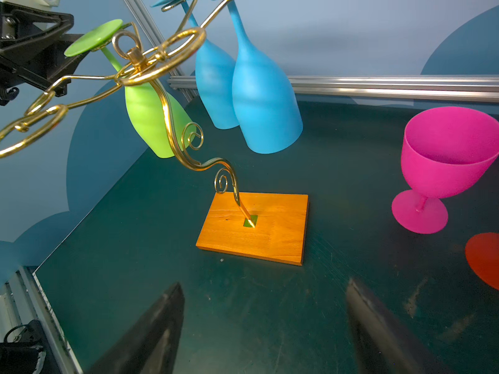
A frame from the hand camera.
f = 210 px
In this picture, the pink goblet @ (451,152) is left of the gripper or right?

Hmm, right.

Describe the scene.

A curled gold metal rack stands over a dark table, with green and blue goblets hanging upside down from it. A wooden block lies near the middle of the table, and a pink goblet stands upright on the right beside a partly visible red object. Two dark, blurry gripper fingers show at the bottom.

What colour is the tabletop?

Dark green.

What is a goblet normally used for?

It is used for drinking, often wine or other beverages.

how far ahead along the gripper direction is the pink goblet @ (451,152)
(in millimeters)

188 millimetres more.

